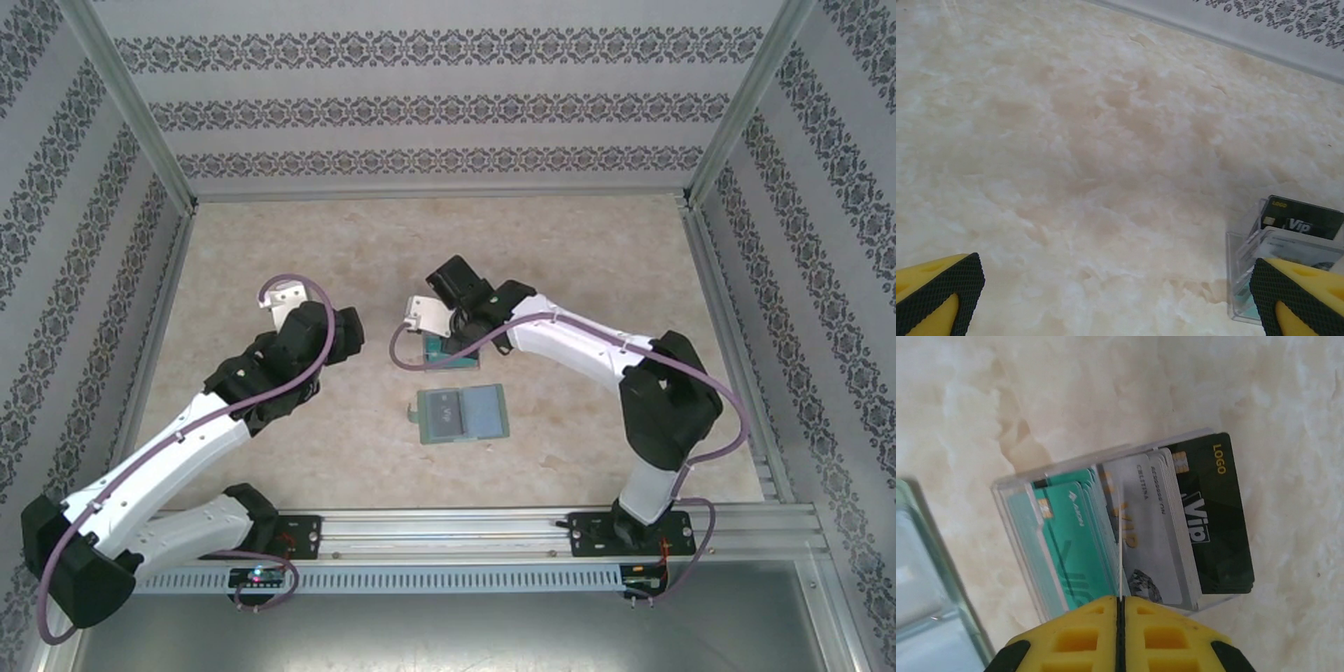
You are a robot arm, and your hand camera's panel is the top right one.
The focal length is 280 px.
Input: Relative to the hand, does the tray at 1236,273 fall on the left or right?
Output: right
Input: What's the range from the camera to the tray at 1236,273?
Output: 12.0 inches
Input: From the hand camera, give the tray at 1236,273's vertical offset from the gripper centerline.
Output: 6.5 inches down
